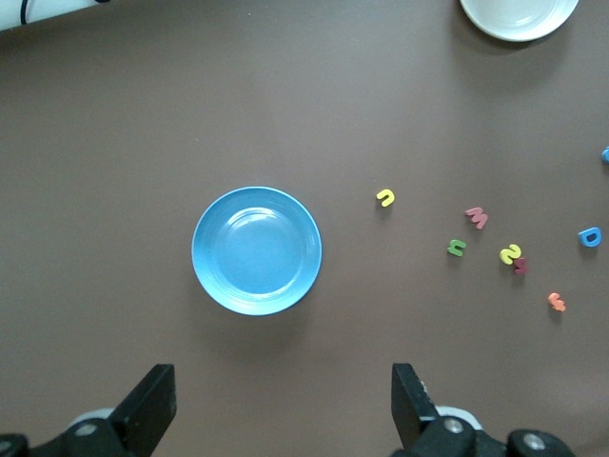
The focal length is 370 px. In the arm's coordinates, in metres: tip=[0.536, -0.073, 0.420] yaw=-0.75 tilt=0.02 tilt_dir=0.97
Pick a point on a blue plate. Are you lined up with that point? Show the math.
Blue plate: pixel (257, 240)
Where the gripper would land: (302, 253)
Error right in the picture ≈ -0.070 m
Error up in the picture ≈ 0.022 m
Picture right, in the arm's axes = (cos(yaw), sin(yaw)) = (cos(-0.75), sin(-0.75)) = (0.732, -0.682)
Picture up, in the arm's axes = (-sin(yaw), cos(yaw)) = (0.682, 0.732)
Move = error right × picture right + error up × picture up = -0.070 × (0.732, -0.682) + 0.022 × (0.682, 0.732) = (-0.036, 0.064) m
Target = tip + move = (0.536, -0.073) + (-0.036, 0.064) = (0.500, -0.009) m
Length of the move = √((-0.036)² + 0.064²) = 0.073 m
Lined up (within 0.02 m)? 0.073 ≥ 0.02, so no
